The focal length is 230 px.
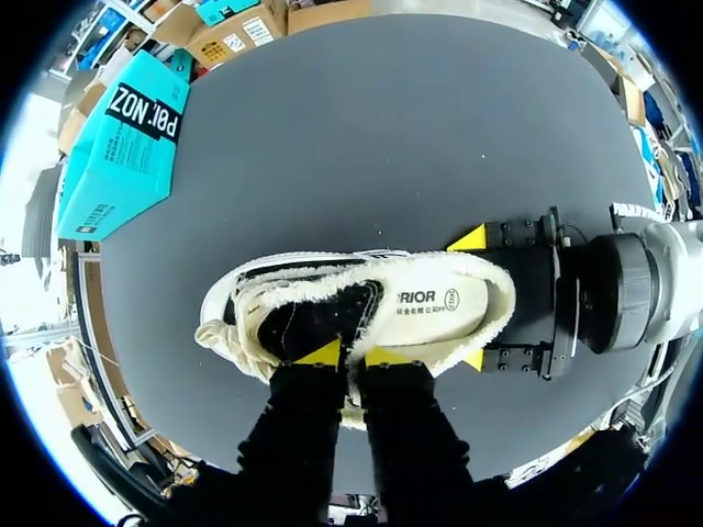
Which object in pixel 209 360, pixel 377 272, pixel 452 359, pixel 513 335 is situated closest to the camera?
pixel 377 272

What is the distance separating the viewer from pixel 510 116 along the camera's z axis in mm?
178

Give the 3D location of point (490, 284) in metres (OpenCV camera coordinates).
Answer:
(0.102, 0.020, 0.152)

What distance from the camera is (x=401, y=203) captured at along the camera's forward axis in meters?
0.197

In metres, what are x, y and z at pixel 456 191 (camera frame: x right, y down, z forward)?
(0.092, -0.060, 0.189)

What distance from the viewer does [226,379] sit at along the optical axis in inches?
8.82

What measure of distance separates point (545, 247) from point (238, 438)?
42.3 cm

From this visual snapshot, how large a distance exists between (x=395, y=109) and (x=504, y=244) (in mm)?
165

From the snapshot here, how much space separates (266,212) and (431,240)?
15.8 cm

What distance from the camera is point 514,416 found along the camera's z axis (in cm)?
17.1

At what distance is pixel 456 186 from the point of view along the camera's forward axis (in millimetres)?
189

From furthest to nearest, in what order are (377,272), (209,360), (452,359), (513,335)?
(209,360), (513,335), (452,359), (377,272)

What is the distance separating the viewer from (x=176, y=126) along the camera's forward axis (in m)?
0.236

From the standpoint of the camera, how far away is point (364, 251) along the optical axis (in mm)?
201

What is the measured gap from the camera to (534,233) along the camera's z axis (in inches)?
5.57

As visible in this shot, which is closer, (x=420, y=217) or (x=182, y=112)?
(x=420, y=217)

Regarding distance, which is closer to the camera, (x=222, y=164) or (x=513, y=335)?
(x=513, y=335)

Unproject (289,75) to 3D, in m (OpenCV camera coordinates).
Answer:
(-0.082, -0.233, 0.219)

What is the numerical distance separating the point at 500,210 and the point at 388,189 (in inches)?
4.26

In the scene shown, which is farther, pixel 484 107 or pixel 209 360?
pixel 209 360

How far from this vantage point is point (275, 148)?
8.57 inches

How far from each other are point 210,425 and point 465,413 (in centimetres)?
35.1

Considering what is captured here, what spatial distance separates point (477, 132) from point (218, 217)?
0.292 meters
